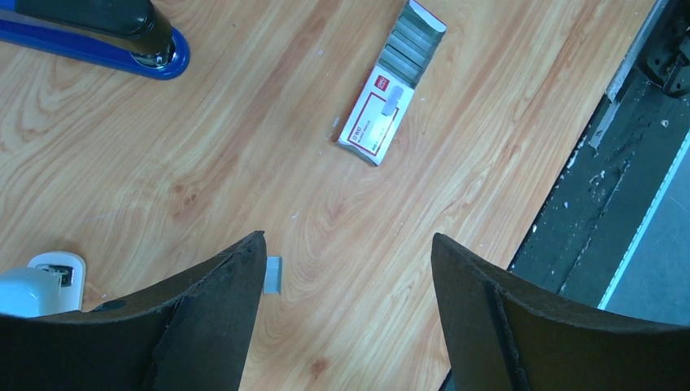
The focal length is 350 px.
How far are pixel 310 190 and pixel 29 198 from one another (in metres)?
0.182

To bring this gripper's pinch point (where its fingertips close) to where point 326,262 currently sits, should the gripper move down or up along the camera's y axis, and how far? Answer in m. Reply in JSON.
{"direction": "down", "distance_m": 0.034}

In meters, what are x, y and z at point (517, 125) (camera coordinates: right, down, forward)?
(0.154, -0.068, 0.326)

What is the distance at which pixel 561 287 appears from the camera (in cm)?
34.8

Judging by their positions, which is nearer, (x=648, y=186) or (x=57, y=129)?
(x=57, y=129)

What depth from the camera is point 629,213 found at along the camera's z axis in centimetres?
36.8

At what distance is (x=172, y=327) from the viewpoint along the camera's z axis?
0.070 meters

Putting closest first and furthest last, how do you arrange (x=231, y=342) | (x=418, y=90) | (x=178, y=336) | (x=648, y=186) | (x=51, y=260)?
(x=178, y=336) < (x=231, y=342) < (x=51, y=260) < (x=418, y=90) < (x=648, y=186)

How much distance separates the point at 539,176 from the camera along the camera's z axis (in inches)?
13.27

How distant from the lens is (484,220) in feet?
1.059

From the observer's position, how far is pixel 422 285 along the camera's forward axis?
0.309m

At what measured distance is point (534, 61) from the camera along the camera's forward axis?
1.074ft

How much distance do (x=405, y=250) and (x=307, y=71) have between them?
166mm

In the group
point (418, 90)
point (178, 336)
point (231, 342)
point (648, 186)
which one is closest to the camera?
point (178, 336)

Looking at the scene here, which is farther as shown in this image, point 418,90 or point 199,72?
point 418,90

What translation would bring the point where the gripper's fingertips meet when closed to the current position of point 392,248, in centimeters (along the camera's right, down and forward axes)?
(3.6, 2.4, 14.9)

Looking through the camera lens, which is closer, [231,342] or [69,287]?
[231,342]

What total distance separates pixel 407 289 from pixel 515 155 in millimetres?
160

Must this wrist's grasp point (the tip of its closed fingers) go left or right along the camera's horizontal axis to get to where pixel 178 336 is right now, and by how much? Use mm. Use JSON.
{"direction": "left", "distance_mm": 34}

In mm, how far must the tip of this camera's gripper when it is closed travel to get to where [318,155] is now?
138

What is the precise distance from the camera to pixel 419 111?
29.7 centimetres

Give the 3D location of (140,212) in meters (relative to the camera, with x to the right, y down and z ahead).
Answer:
(-0.146, 0.009, 0.241)

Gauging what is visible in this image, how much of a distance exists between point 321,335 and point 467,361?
0.201 metres

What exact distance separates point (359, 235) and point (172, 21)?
205 millimetres

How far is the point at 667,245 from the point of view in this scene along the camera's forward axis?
0.388m

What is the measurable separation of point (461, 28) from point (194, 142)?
0.239 m

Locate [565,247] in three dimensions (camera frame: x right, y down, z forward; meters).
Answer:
(0.213, 0.048, 0.348)
